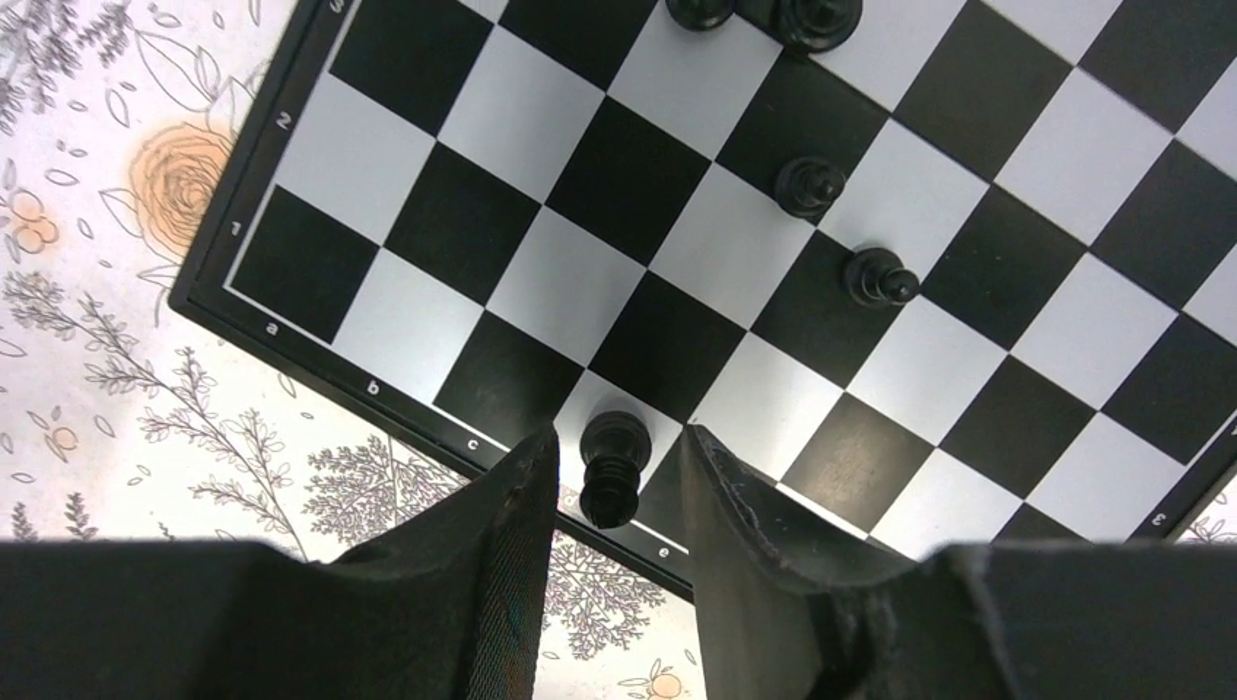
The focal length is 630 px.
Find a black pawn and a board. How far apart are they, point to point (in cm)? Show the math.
Black pawn: pixel (616, 445), depth ≈ 16.4 cm
Board: pixel (501, 247), depth ≈ 16.6 cm
Difference across the image ≈ 6.0 cm
Depth difference = 16.6 - 16.4 = 0.2 cm
Total distance = sqrt(difference across the image^2 + depth difference^2) = sqrt(6.0^2 + 0.2^2) = 6.0 cm
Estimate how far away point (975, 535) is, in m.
0.182
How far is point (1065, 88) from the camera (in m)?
0.154
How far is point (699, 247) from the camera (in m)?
0.165
